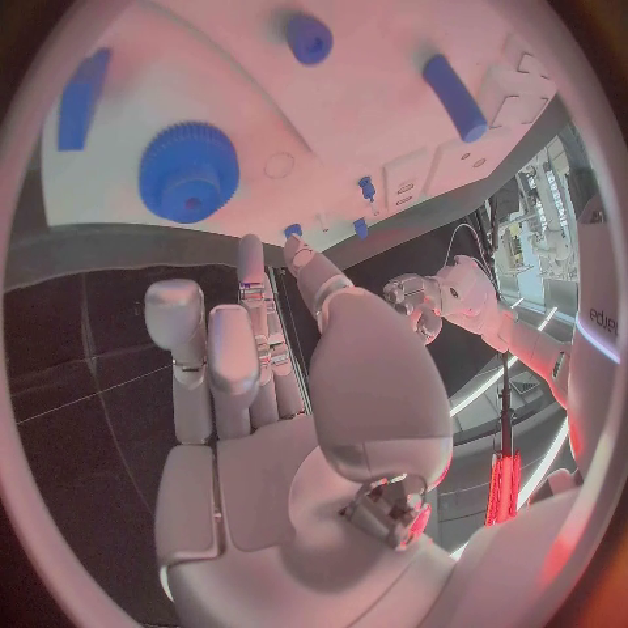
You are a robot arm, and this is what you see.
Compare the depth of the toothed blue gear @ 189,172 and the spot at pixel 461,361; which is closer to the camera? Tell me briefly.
The toothed blue gear @ 189,172 is nearer.
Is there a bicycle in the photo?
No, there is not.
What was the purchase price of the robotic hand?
The photo cannot show that.
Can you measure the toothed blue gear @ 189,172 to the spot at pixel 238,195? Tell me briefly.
It comes to 0.063 m.
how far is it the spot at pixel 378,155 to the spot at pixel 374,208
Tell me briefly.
The distance is about 0.094 m.
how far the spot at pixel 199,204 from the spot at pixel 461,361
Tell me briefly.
Approximately 1.711 m.
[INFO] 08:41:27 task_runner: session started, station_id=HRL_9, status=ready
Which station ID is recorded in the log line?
HRL_9
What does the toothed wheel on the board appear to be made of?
It appears to be made of plastic.
